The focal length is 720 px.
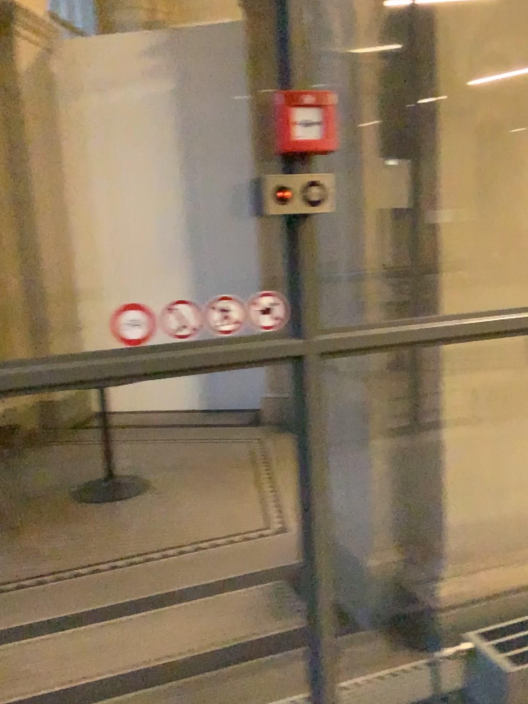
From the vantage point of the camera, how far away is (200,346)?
1.70 m

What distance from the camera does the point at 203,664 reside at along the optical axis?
2187mm

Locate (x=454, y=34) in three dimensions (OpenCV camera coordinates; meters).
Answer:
(0.61, -1.01, 2.30)

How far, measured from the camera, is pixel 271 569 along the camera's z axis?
1.88 metres

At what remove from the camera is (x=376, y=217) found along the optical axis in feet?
8.07

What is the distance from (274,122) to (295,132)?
0.18 feet

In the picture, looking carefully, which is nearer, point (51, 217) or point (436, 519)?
point (51, 217)

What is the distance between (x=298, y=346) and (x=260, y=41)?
0.73 m

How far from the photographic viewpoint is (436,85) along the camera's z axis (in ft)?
7.53

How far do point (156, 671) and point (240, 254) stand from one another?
1.38m

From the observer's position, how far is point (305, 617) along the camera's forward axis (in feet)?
6.26

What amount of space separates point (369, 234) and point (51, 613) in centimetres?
165

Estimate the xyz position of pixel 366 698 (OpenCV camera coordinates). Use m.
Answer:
(0.30, 1.01, 2.07)

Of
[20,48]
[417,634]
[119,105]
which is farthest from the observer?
[417,634]

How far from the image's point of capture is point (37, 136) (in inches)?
61.0

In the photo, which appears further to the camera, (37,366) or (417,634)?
(417,634)

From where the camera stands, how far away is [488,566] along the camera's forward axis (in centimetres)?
258

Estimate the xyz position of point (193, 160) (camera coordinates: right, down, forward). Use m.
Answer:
(-0.16, -0.45, 1.68)

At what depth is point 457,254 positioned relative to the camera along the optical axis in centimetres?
242

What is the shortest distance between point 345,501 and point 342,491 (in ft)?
0.15

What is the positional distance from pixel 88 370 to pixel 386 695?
1300 mm

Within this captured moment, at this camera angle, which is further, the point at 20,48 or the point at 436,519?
the point at 436,519

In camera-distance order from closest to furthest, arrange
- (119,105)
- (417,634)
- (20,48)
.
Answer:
(20,48), (119,105), (417,634)
